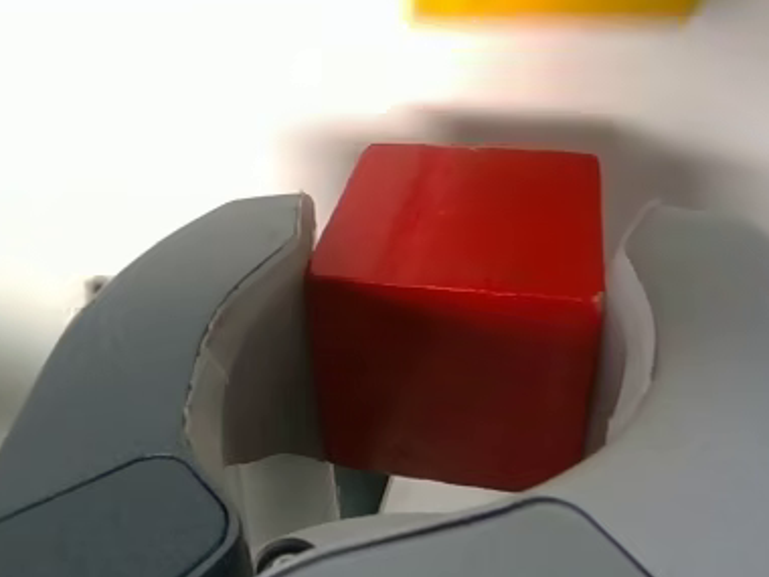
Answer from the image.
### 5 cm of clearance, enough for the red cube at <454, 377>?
Yep.

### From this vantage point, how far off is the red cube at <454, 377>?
About 10.9 cm.

